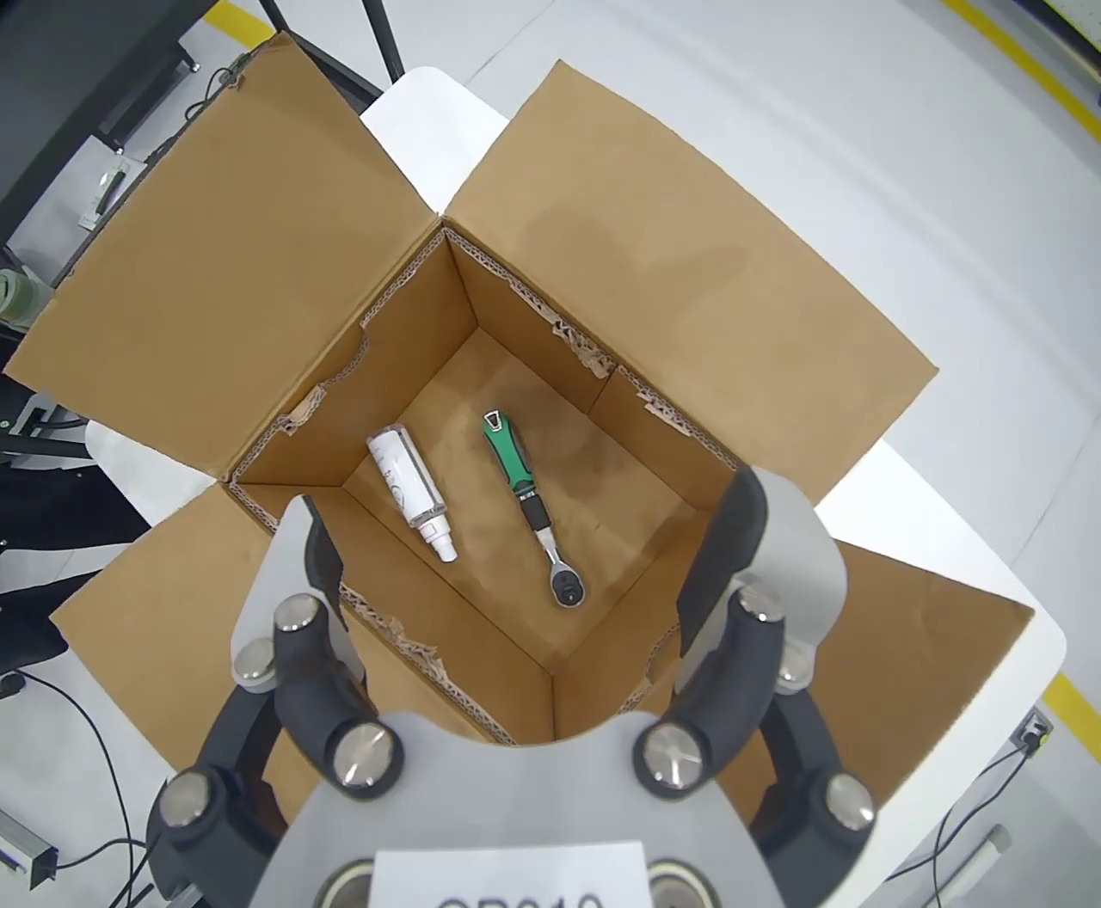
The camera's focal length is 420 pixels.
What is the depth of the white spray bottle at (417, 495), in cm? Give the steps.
Real span ≈ 13.6 cm
Opposite edges: (383, 431), (452, 561)
Span in pixels = sqrt((452 - 383)^2 + (561 - 431)^2) = 147 px
Depth = focal length * real span / span in pixels = 420 * 13.6 / 147 = 38.9 cm
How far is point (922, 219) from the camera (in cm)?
108.2
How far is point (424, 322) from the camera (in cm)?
33.8
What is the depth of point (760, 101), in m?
1.12
